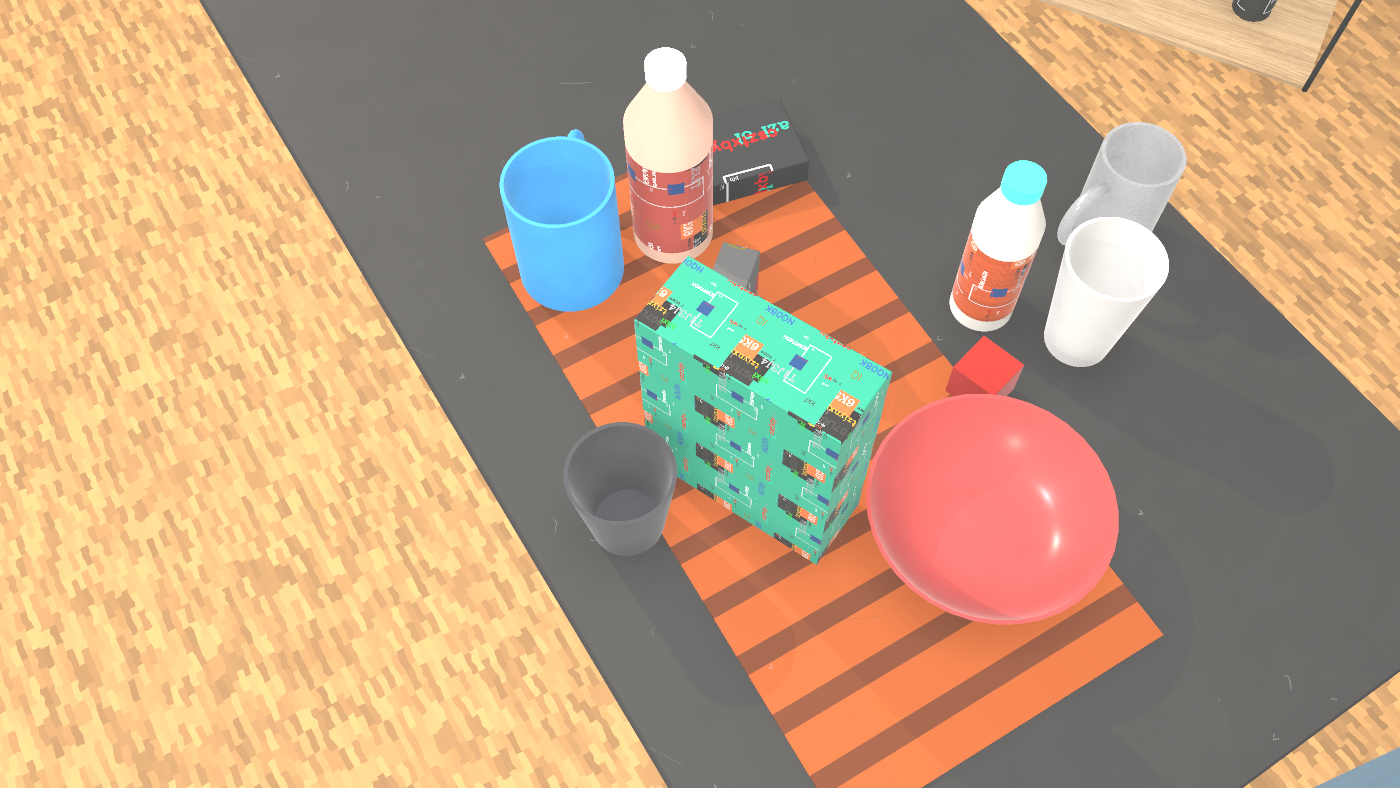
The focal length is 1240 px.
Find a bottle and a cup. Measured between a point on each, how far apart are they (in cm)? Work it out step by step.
Bottle: pixel (669, 162), depth ≈ 92.3 cm
Cup: pixel (1108, 271), depth ≈ 96.2 cm
Gap in the image plane ≈ 34.8 cm
Depth gap = 96.2 - 92.3 = 3.9 cm
Straight-line distance = sqrt(gap in the image plane^2 + depth gap^2) = sqrt(34.8^2 + 3.9^2) = 35.0 cm
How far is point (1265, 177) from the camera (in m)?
2.153
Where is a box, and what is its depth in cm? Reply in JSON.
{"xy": [758, 406], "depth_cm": 76.2}
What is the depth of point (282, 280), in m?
2.070
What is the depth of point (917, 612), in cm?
89.1
